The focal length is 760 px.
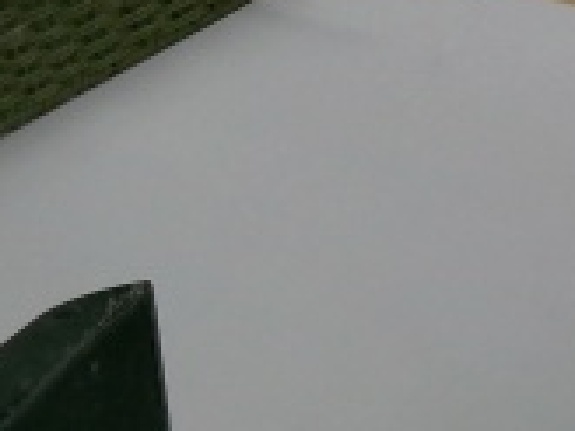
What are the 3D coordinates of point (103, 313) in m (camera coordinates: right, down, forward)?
(-0.018, 0.010, 0.083)

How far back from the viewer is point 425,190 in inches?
13.68

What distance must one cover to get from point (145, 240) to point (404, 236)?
12.2 centimetres

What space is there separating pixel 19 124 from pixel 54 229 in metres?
0.116

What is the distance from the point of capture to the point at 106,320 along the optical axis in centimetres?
8.2

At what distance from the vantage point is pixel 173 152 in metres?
0.427

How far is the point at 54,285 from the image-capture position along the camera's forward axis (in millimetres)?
361

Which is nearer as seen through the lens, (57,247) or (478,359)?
(478,359)

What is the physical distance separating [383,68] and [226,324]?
0.664 ft

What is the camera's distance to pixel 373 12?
20.03 inches

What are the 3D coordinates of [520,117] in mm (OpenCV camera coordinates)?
(118, -50, 376)

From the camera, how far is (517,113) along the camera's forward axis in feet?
1.243

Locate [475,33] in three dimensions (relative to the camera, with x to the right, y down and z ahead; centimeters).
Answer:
(11.4, -11.1, 45.5)

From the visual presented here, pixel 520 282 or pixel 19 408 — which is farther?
pixel 520 282

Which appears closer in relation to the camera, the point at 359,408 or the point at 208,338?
the point at 359,408

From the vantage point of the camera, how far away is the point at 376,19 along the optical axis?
1.645 feet

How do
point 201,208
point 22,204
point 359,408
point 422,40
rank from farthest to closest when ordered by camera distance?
point 422,40, point 22,204, point 201,208, point 359,408

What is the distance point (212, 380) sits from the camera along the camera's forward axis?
291mm

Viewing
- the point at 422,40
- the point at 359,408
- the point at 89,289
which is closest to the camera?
the point at 359,408

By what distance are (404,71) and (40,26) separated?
21.0cm

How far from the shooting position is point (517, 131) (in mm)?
366

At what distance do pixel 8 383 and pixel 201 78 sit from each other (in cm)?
42.5
